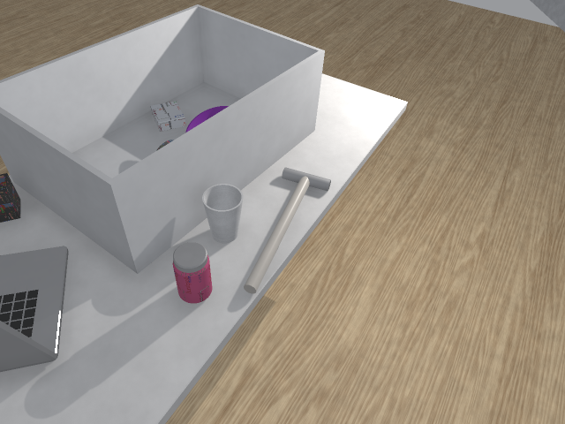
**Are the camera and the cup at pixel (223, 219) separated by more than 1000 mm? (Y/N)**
N

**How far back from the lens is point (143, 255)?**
Roughly 797 mm from the viewpoint.

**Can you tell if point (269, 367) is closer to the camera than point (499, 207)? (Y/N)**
Y

